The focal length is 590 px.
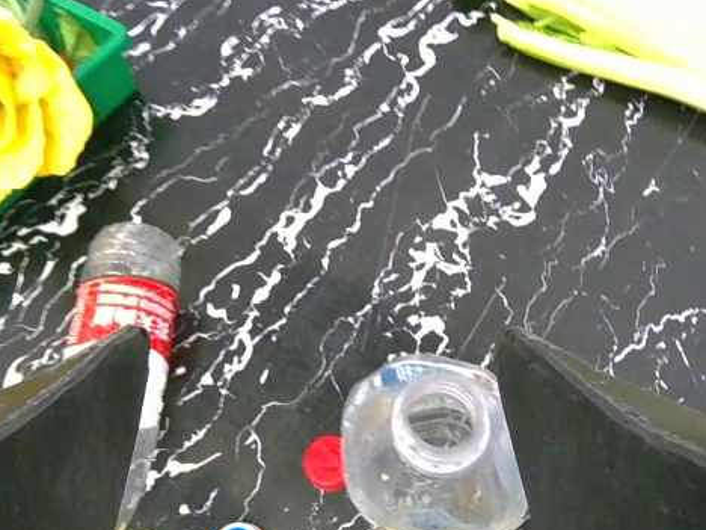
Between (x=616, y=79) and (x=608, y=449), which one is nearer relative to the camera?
(x=608, y=449)

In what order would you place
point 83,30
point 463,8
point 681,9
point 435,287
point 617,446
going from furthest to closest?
1. point 463,8
2. point 83,30
3. point 681,9
4. point 435,287
5. point 617,446

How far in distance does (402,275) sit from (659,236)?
7.22 inches

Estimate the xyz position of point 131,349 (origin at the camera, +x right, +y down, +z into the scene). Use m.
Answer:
(-0.050, 0.019, 0.132)

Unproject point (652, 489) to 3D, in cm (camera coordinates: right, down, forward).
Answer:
(4.0, 3.0, 7.9)

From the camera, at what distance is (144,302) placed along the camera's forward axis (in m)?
0.371

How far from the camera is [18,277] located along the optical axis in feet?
1.476

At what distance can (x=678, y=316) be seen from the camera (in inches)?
15.47

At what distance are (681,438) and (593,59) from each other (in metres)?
0.467

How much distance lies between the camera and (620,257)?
41.6 cm

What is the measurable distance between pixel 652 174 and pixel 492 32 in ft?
0.627

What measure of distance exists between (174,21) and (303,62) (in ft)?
0.494

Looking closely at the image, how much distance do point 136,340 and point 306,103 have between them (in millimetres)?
404

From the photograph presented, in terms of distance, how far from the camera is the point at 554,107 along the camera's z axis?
0.484 meters

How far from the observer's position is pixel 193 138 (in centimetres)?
50.2

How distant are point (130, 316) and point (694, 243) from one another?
383mm

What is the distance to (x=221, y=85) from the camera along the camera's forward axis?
1.737 ft

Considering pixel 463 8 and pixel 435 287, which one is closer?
pixel 435 287

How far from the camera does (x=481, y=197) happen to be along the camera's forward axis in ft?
1.473

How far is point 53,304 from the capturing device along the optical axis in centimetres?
43.6

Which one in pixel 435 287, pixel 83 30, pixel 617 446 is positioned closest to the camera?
pixel 617 446

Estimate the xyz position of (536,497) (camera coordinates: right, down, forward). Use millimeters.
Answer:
(38, 48, 122)

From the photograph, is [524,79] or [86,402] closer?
[86,402]
